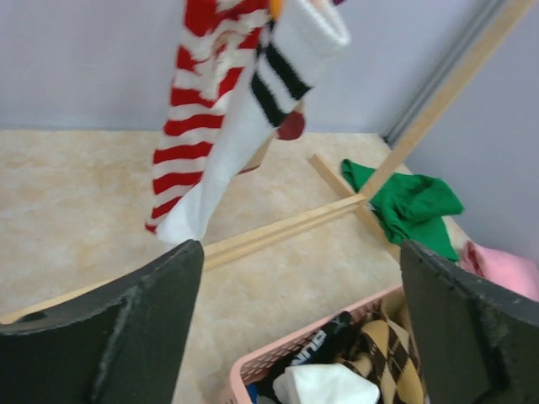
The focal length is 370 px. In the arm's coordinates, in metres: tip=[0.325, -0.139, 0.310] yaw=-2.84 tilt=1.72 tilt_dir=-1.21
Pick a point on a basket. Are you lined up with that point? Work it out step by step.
Basket: pixel (253, 365)
Going straight down, the gripper lands: below the image
Offset right in the image ≈ 0.052 m
Offset up in the image ≈ 0.063 m
Image right, in the arm's axes = (cos(yaw), sin(yaw)) = (cos(-2.84), sin(-2.84)) = (-0.955, -0.297)
Image up, in the arm's axes = (-sin(yaw), cos(yaw)) = (0.297, -0.955)
Move = offset right * image right + offset up * image up = 0.052 * (-0.955, -0.297) + 0.063 * (0.297, -0.955) = (-0.031, -0.076) m
Target = tip + move = (0.325, -0.139) + (-0.031, -0.076) = (0.294, -0.215) m
Length of the move = sqrt((-0.031)^2 + (-0.076)^2) = 0.082 m
Lined up (within 0.02 m)? 0.082 >= 0.02, so no
